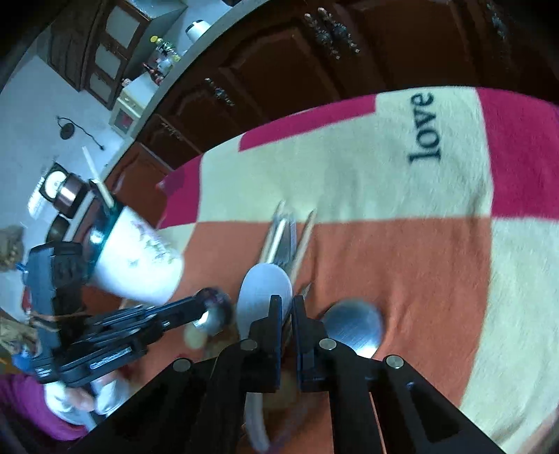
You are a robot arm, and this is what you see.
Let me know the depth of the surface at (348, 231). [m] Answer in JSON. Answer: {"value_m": 0.149}
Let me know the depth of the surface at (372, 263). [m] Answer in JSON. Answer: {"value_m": 0.129}
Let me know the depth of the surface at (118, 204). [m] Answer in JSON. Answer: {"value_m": 0.207}
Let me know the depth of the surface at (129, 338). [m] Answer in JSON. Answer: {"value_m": 0.114}
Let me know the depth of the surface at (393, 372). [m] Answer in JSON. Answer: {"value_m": 0.060}
